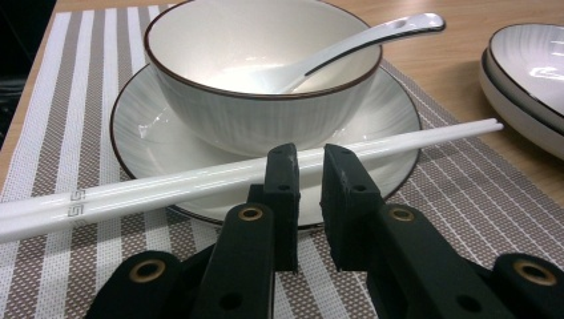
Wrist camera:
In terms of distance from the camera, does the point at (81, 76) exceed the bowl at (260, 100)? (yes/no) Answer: yes
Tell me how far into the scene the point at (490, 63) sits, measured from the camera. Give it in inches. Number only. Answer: 8.2
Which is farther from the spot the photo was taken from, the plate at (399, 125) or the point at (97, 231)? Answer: plate at (399, 125)
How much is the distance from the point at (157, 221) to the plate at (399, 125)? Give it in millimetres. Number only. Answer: 151
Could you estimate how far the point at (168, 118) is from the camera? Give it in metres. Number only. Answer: 0.189
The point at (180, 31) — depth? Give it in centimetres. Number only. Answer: 15.7
